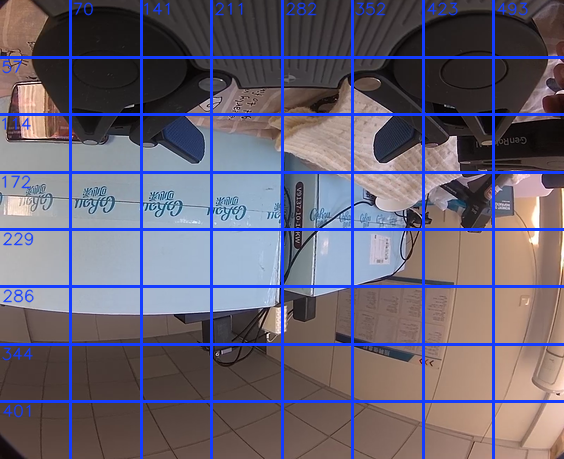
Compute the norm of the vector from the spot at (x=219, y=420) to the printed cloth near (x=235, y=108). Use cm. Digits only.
260.8
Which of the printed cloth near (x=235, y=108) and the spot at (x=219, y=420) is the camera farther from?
spot at (x=219, y=420)
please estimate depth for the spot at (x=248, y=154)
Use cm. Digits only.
35.3
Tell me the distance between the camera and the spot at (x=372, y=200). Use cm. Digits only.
58.8
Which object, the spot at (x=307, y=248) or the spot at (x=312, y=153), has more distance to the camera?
spot at (x=307, y=248)
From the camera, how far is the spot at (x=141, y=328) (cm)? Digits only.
337.9
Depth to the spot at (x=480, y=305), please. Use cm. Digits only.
158.8
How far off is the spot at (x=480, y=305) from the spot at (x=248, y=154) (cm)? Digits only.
210.3
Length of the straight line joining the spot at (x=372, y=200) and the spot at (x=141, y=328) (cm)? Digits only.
410.6
